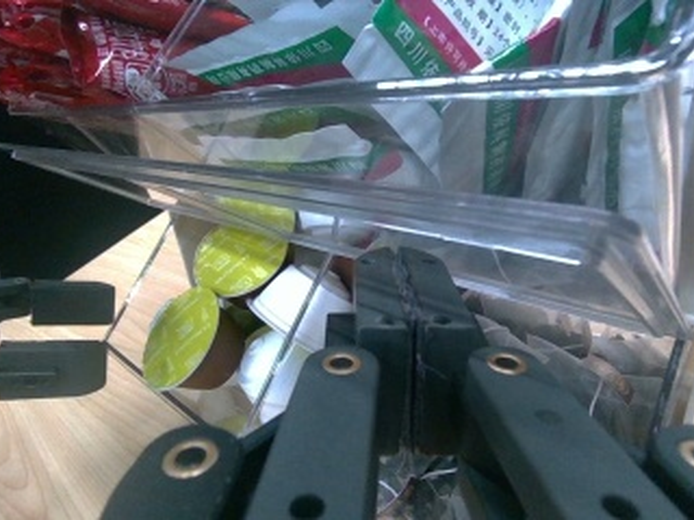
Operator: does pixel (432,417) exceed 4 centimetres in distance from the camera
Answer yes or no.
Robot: Yes.
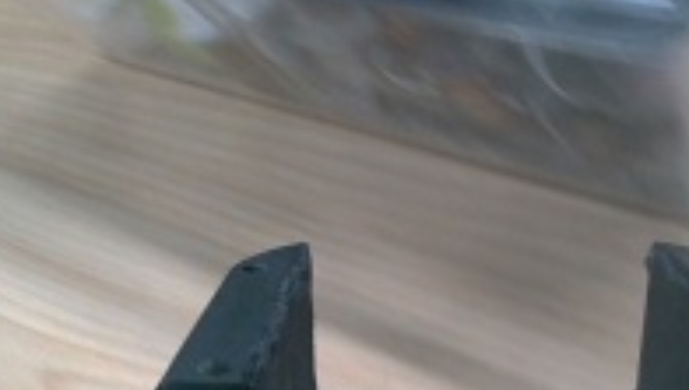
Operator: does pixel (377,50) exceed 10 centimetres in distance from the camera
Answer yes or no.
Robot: Yes.
